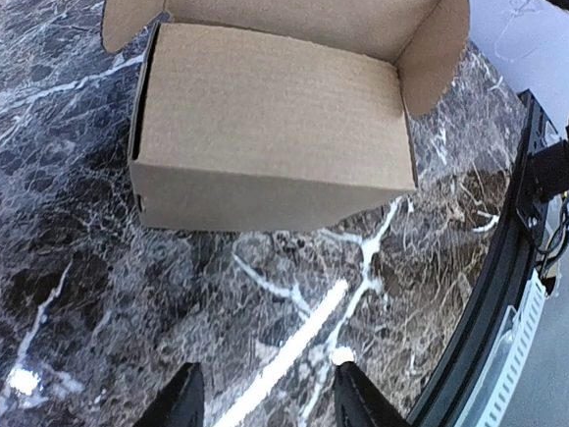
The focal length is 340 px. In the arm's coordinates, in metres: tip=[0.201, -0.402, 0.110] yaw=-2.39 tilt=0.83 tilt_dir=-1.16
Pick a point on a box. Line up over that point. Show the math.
Box: at (283, 80)
Going straight down, the gripper lands at: (213, 350)
Gap right in the picture: about 0.002 m
Gap up in the picture: about 0.101 m
Picture right, in the arm's axes = (cos(yaw), sin(yaw)) = (cos(-2.39), sin(-2.39)) = (-0.731, -0.683)
Picture up, in the arm's axes = (-sin(yaw), cos(yaw)) = (0.683, -0.731)
Move = gap right * picture right + gap up * picture up = 0.002 * (-0.731, -0.683) + 0.101 * (0.683, -0.731) = (0.068, -0.075) m
Target = tip + move = (0.201, -0.402) + (0.068, -0.075) = (0.269, -0.477) m
Length of the move = sqrt(0.068^2 + (-0.075)^2) = 0.101 m
Lined up already (within 0.02 m)? 0.101 >= 0.02, so no
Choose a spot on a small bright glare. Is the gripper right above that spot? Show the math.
Small bright glare: at (23, 380)
Going straight down, the gripper lands at: (213, 350)
Gap right in the picture: about -0.113 m
Gap up in the picture: about -0.029 m
Picture right, in the arm's axes = (cos(yaw), sin(yaw)) = (cos(-2.39), sin(-2.39)) = (-0.731, -0.683)
Picture up, in the arm's axes = (-sin(yaw), cos(yaw)) = (0.683, -0.731)
Move = gap right * picture right + gap up * picture up = -0.113 * (-0.731, -0.683) + (-0.029) * (0.683, -0.731) = (0.063, 0.098) m
Target = tip + move = (0.201, -0.402) + (0.063, 0.098) = (0.264, -0.304) m
Length of the move = sqrt(0.063^2 + 0.098^2) = 0.117 m
Lined up (within 0.02 m)? 0.117 >= 0.02, so no
